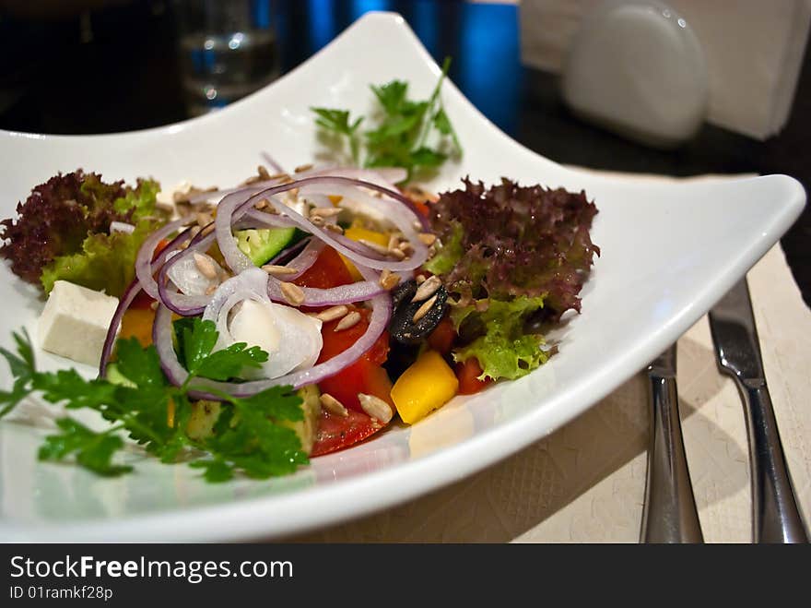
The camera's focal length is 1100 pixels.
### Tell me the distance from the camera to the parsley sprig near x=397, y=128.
Roughly 45 centimeters from the viewpoint.

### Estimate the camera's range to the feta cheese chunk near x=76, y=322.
Roughly 33 centimeters from the viewpoint.

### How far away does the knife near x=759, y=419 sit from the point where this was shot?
Estimated at 34 centimeters.

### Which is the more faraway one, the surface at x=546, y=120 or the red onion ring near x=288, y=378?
The surface at x=546, y=120, I'd say.

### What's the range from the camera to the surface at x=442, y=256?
Roughly 36 centimeters from the viewpoint.

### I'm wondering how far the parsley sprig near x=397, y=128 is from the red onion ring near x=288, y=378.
17 centimeters

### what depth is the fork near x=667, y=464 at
Close to 32 centimeters.

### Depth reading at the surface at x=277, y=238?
35 centimeters.

